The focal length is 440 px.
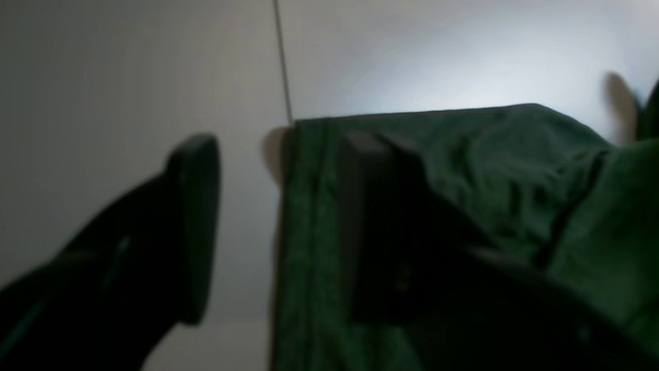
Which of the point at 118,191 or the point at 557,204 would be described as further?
the point at 557,204

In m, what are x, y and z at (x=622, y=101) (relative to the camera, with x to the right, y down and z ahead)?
(0.303, -0.086, 0.489)

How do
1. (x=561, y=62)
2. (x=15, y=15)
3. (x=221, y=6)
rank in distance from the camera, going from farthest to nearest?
(x=561, y=62)
(x=221, y=6)
(x=15, y=15)

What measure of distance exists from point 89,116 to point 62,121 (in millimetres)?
10

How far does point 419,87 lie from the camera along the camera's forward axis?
298 millimetres

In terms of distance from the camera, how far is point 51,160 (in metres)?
0.157

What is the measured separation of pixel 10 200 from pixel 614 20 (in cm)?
62.5

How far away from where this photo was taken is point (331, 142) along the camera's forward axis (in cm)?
23.8

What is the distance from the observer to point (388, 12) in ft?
0.988

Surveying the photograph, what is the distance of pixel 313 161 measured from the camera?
0.228m

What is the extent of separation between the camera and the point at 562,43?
0.445 meters

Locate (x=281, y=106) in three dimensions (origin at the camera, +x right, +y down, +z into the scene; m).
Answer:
(-0.025, -0.040, 0.227)

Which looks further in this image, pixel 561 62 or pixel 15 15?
pixel 561 62

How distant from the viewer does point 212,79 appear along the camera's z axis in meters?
0.208

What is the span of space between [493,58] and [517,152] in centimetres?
8.4

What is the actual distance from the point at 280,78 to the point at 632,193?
1.060ft

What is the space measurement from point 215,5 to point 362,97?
9.5 cm

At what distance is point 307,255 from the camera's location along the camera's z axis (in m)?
0.210

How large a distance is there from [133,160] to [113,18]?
2.58 inches

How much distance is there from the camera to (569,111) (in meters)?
0.411

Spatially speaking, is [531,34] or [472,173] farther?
[531,34]

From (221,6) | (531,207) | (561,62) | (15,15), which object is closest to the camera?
(15,15)

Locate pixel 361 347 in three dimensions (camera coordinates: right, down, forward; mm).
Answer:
(15, 78, 211)
